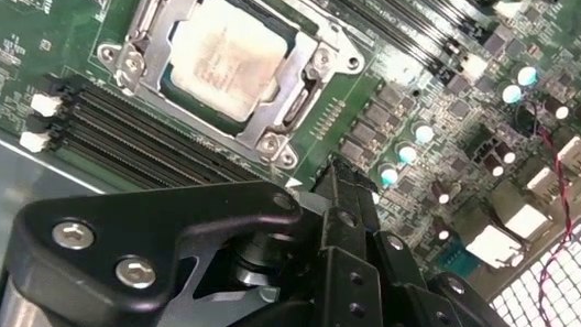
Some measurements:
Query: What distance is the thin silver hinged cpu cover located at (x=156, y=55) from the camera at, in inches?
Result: 7.3 inches
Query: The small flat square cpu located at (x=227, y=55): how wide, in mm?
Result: 47 millimetres
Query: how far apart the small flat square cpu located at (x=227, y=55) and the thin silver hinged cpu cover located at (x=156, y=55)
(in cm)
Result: 3.1 centimetres
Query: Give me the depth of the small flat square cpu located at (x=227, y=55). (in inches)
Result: 7.3 inches
